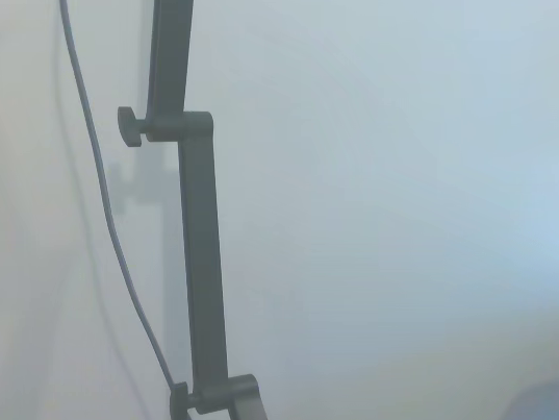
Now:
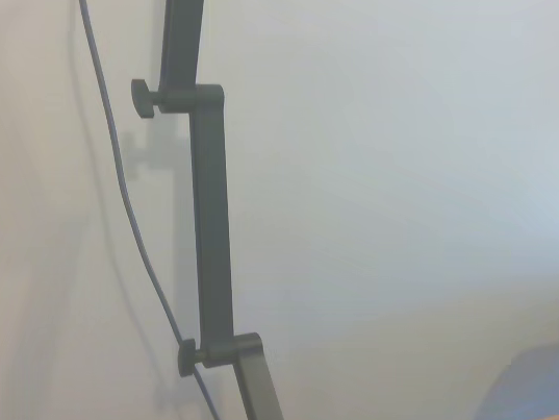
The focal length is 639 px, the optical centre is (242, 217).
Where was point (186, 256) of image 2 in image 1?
[177, 295]
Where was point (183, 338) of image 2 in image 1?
[175, 382]
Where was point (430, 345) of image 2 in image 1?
[433, 385]
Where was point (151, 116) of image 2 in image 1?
[138, 144]
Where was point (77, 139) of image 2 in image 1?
[61, 173]
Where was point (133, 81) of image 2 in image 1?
[120, 109]
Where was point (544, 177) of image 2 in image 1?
[542, 208]
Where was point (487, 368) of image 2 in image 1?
[493, 408]
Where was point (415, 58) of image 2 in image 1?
[407, 88]
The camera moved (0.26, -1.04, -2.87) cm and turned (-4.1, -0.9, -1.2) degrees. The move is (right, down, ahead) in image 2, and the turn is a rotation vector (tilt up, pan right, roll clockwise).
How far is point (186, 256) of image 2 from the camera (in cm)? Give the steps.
In image 1: (177, 295)
Lens distortion: small
Without the rotation = (177, 295) rotated by (4.1, 0.9, 1.2) degrees = (186, 248)
Shift in y = 248 − 256 = -8 px, too small to triangulate
Depth by eye ≈ 68.7 cm
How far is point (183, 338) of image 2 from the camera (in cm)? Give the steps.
In image 1: (175, 382)
Lens distortion: small
Without the rotation = (175, 382) rotated by (4.1, 0.9, 1.2) degrees = (183, 333)
Shift in y = 333 − 338 = -5 px, too small to triangulate
Depth by eye ≈ 70.7 cm
